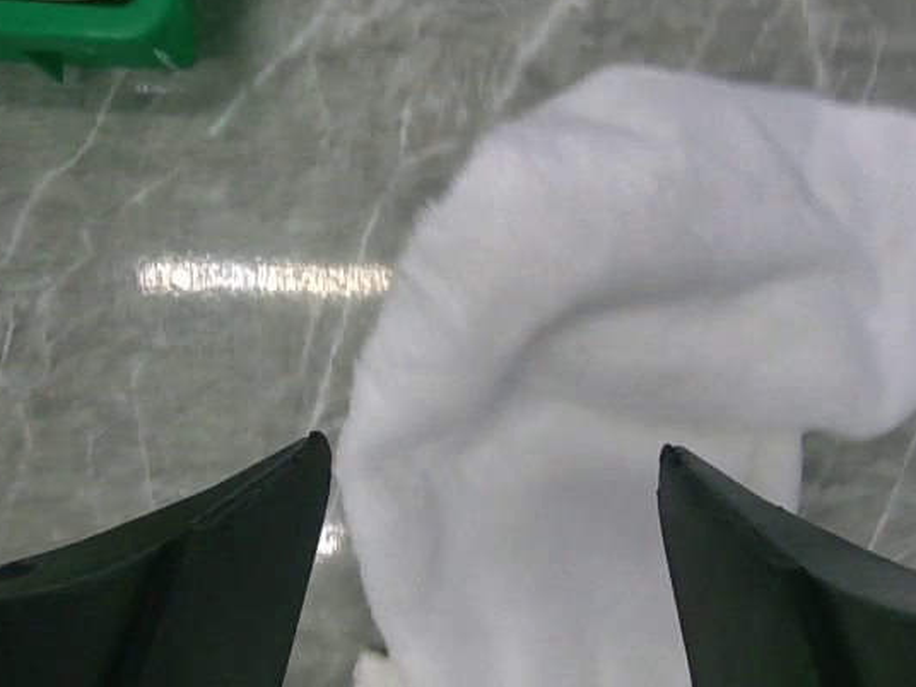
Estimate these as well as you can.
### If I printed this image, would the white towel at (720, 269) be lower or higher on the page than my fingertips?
In the image, the white towel at (720, 269) appears higher than the fingertips.

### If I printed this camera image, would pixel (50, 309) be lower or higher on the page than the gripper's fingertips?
Pixel (50, 309) is higher in the camera image.

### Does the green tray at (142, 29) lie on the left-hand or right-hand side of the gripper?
I'm going with left.

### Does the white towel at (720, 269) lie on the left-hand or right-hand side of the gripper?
I'm going with right.

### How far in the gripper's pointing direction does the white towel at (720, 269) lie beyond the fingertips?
Close to 11.9 cm.

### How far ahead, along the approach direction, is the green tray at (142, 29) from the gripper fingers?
Around 15.5 cm to go.

